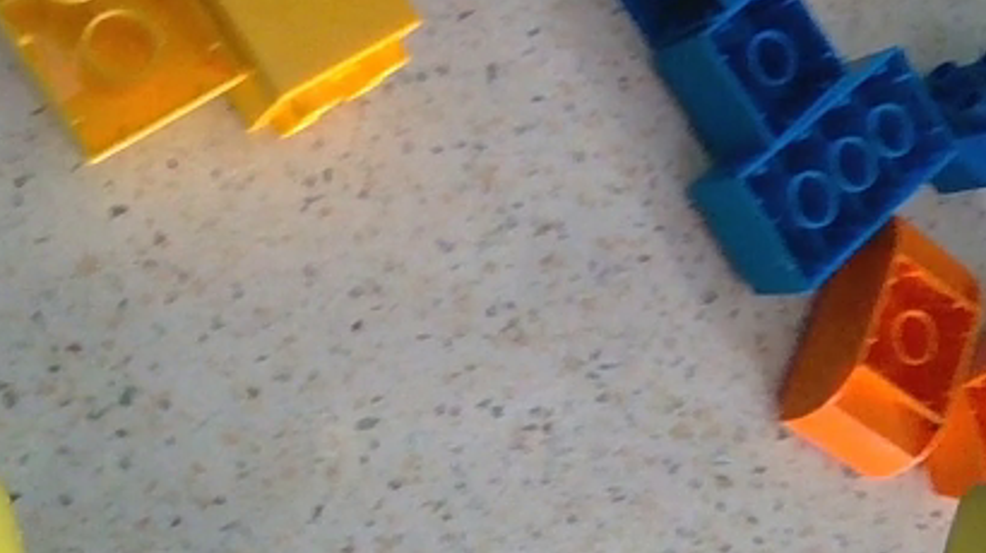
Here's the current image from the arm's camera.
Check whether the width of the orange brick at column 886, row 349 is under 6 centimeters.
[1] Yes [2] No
1
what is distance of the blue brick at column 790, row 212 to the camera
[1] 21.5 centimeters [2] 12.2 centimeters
1
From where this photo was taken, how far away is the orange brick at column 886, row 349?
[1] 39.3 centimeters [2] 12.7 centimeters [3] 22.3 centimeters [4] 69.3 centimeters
3
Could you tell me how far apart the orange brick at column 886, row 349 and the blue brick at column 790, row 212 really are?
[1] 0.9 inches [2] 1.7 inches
2
